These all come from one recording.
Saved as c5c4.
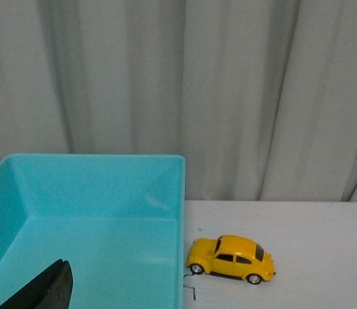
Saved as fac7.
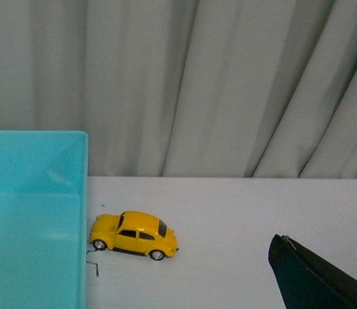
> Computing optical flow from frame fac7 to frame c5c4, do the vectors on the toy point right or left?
right
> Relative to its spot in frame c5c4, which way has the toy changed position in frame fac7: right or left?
left
